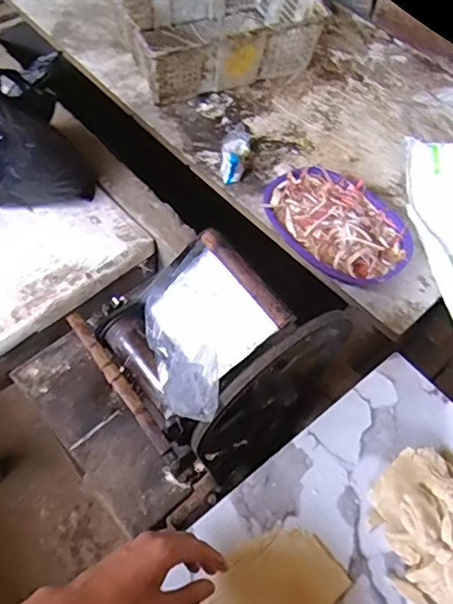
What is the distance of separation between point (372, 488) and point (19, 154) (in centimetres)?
83.8

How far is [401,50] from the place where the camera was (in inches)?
58.90

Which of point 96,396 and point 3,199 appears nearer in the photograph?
point 96,396

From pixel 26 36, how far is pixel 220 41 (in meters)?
0.596

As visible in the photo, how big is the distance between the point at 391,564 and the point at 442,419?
19.3 centimetres

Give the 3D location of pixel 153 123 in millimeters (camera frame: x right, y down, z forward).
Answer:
(-171, -420, 1263)

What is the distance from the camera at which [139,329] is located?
0.724 meters

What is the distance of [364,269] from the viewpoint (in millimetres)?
1015

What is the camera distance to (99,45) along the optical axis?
4.598 feet

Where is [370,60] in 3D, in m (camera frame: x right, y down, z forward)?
(0.392, -0.657, 1.462)

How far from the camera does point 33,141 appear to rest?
101.1 centimetres

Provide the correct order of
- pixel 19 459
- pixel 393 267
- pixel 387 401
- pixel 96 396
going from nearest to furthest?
1. pixel 387 401
2. pixel 96 396
3. pixel 393 267
4. pixel 19 459

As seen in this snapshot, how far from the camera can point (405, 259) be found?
103.0cm

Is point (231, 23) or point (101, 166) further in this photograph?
point (231, 23)

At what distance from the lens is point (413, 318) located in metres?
1.039

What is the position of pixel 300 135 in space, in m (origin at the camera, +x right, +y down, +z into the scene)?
(0.177, -0.398, 1.286)

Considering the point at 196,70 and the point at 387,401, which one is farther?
the point at 196,70

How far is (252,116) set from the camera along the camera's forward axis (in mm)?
1298

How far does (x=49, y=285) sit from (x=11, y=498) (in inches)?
26.01

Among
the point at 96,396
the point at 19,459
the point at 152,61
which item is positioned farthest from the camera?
the point at 19,459

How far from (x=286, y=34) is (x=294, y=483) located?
109.2cm

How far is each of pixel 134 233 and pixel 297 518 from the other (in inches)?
27.40

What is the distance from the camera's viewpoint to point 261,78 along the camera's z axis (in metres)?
1.377
